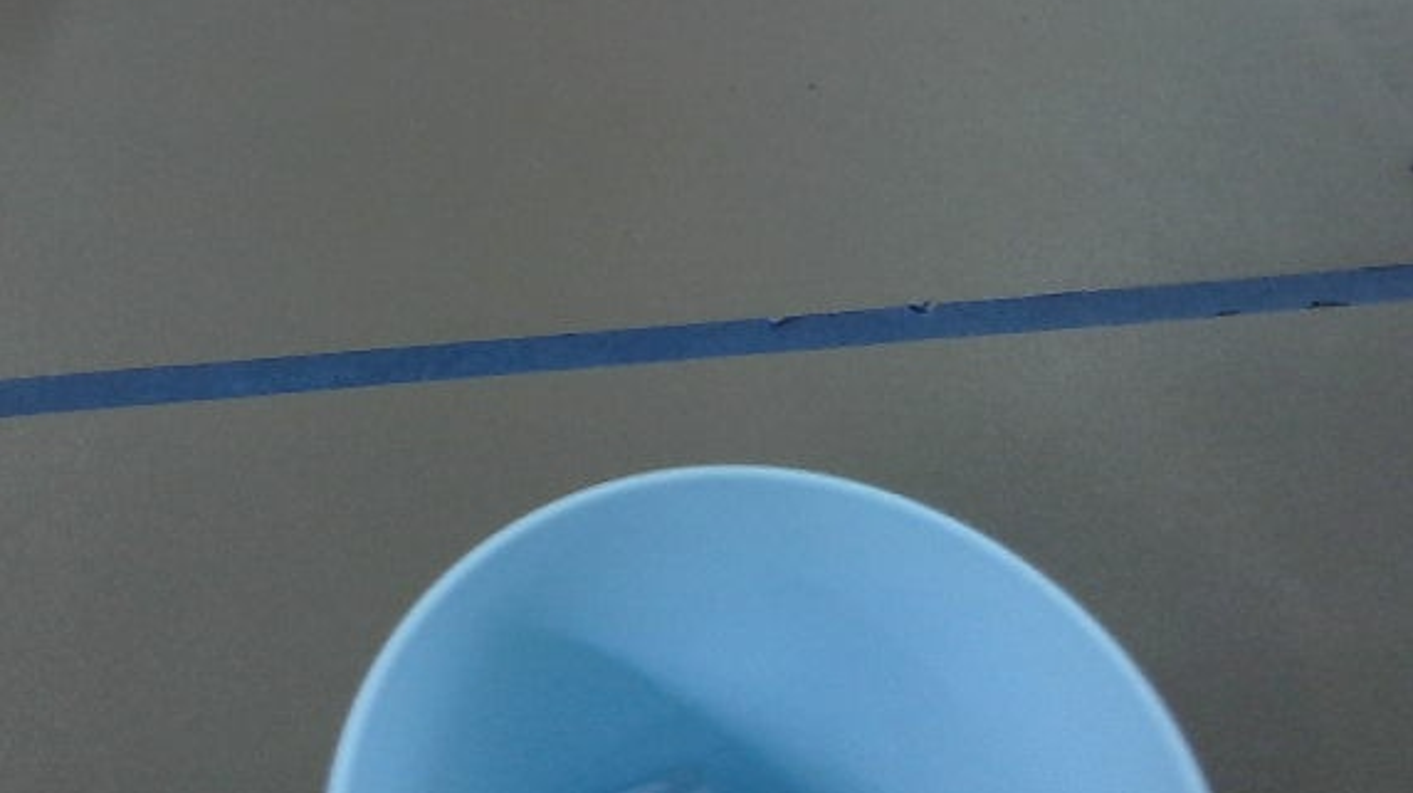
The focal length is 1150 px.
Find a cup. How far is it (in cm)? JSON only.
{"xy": [774, 695], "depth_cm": 16.6}
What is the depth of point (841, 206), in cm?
27.4
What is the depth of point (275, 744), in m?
0.193
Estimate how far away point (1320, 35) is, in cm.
31.5
